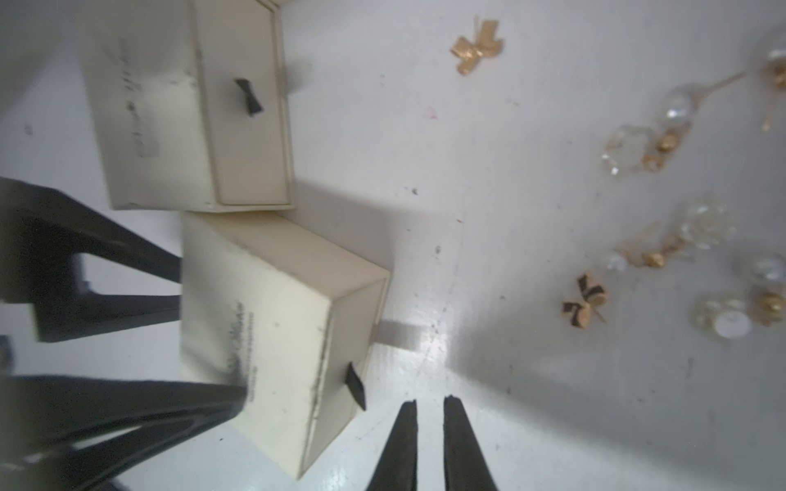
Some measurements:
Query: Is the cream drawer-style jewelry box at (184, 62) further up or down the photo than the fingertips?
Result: Up.
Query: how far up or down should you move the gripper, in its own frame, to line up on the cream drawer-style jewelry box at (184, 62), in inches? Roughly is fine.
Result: 4 inches up.
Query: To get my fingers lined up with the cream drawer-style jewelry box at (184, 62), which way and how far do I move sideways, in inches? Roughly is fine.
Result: 3 inches left.
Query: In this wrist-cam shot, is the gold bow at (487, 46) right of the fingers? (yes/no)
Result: Yes.
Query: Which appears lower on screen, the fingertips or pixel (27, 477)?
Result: Pixel (27, 477).
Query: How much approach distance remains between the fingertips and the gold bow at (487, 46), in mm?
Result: 45 millimetres.
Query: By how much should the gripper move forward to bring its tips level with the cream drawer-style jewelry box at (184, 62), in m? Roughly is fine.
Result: 0.05 metres.
